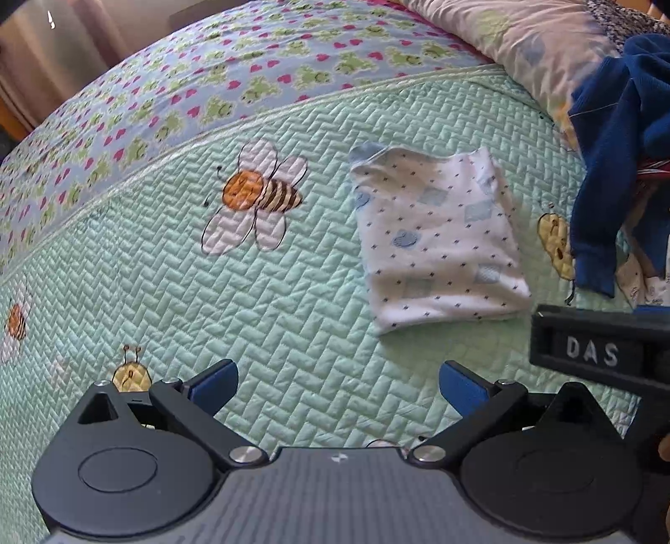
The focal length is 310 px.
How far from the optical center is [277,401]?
299mm

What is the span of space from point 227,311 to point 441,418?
25.5 cm

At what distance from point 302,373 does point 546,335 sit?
9.66 inches

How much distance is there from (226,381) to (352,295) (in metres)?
0.22

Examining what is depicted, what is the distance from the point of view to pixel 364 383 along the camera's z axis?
29.9 centimetres

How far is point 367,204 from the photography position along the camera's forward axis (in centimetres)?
33.6

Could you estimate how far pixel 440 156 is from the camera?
373 mm

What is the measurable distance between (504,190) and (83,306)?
593 millimetres

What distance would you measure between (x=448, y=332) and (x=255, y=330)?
0.665 ft

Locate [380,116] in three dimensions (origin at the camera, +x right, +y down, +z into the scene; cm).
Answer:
(6.1, -25.3, 40.8)

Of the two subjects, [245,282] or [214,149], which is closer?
[245,282]

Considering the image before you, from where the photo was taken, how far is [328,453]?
0.06 m

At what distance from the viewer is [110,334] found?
0.34 meters

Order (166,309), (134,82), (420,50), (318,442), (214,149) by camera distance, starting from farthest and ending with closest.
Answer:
(134,82)
(420,50)
(214,149)
(166,309)
(318,442)

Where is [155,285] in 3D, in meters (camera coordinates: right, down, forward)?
(-0.237, -0.005, 0.355)

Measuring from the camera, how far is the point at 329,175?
39.0 cm

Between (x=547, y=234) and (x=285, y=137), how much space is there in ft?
1.27

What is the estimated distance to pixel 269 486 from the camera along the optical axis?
5.1cm

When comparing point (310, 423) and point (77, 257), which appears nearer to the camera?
point (310, 423)

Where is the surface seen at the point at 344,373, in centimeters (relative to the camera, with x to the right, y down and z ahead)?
(0.5, 8.4, 30.4)

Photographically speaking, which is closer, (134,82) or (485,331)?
(485,331)

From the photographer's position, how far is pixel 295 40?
546mm

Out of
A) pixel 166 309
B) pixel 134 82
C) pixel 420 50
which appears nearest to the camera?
pixel 166 309
